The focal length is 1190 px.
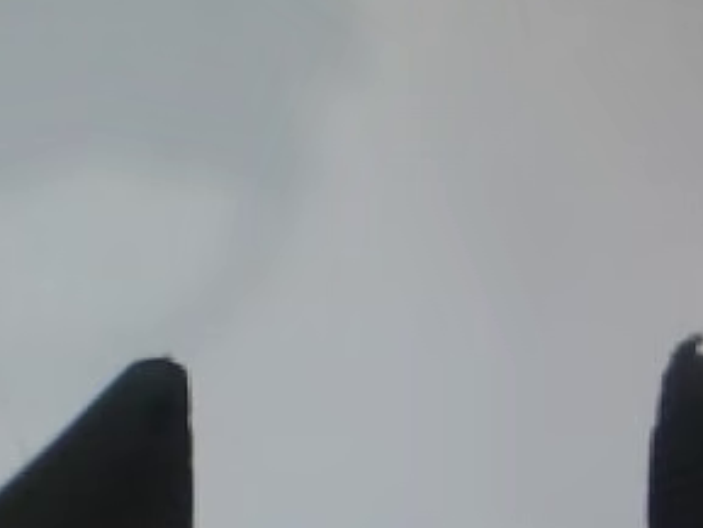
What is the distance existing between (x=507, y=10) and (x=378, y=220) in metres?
0.053

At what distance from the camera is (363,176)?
0.847ft

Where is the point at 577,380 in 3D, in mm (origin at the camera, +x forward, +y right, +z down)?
(265, 50, 25)

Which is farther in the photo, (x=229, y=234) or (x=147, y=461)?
(x=229, y=234)

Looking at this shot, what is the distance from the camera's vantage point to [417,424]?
0.877ft

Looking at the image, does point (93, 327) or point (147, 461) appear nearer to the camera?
point (147, 461)

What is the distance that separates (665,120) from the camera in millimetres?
255

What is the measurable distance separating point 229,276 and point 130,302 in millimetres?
22

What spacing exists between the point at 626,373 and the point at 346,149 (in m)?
0.078

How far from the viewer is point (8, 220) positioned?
0.858 ft

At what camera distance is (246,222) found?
0.854ft

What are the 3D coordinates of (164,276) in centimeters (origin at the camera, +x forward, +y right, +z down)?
(26.3, -4.0, 0.2)

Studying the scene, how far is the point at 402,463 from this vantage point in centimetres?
26.9

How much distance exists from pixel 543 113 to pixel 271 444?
3.68 inches

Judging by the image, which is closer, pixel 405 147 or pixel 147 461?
pixel 147 461

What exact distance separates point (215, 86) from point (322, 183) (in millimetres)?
31

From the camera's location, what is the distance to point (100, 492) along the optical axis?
0.094 metres

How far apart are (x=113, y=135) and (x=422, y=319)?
0.255 ft

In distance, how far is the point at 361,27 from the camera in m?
0.253

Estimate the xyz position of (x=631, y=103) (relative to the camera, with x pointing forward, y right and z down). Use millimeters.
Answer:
(254, 60, -34)

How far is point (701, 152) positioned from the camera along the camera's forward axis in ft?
0.840
